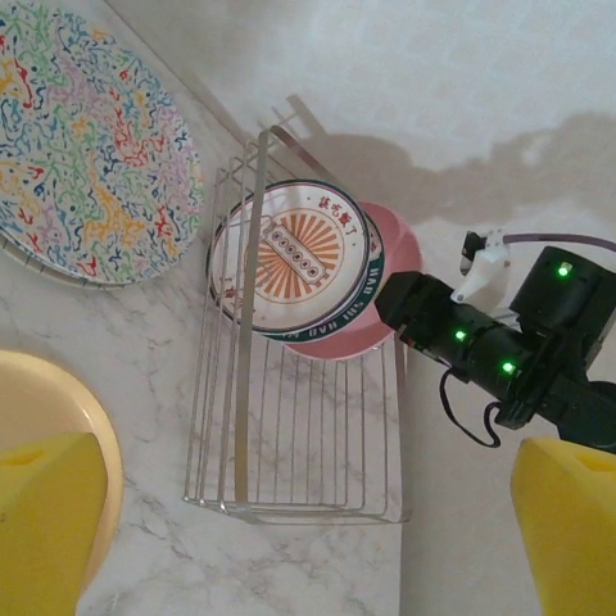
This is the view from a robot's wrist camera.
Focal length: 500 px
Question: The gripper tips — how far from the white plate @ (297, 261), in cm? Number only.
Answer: 44.3

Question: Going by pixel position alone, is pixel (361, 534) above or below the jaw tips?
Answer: below

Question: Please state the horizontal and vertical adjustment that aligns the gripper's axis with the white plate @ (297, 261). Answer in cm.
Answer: left: 1.6, then down: 14.8

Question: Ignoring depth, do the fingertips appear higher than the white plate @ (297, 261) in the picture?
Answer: no

